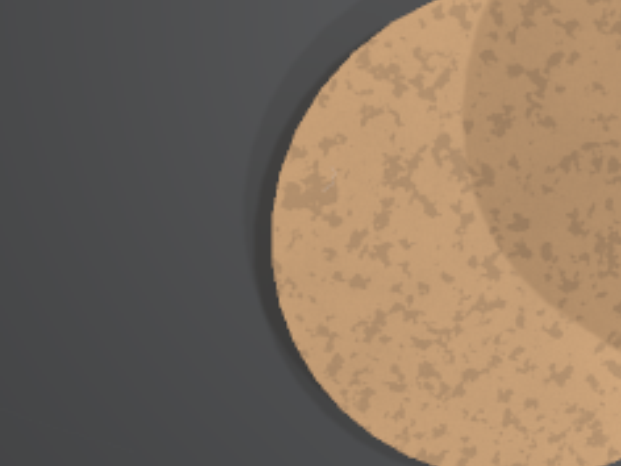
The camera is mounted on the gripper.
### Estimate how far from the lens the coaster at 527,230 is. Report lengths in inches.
It's about 7 in away.

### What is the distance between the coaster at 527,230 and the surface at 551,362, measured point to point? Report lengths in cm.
Looks like 3 cm.

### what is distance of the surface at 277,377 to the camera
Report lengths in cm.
18 cm or so.

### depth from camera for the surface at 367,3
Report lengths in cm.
It's about 16 cm away.

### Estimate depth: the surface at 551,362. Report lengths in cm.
About 17 cm from the camera.

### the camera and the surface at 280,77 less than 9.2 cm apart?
No.

